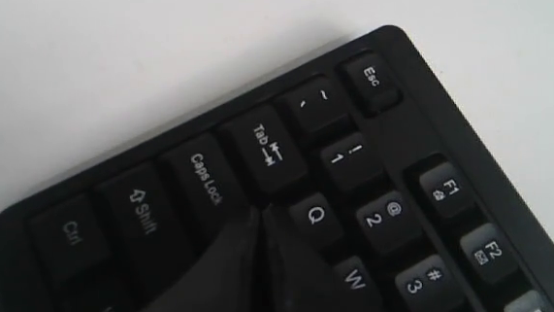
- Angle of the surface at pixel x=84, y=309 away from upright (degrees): 82
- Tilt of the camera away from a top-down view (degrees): 16
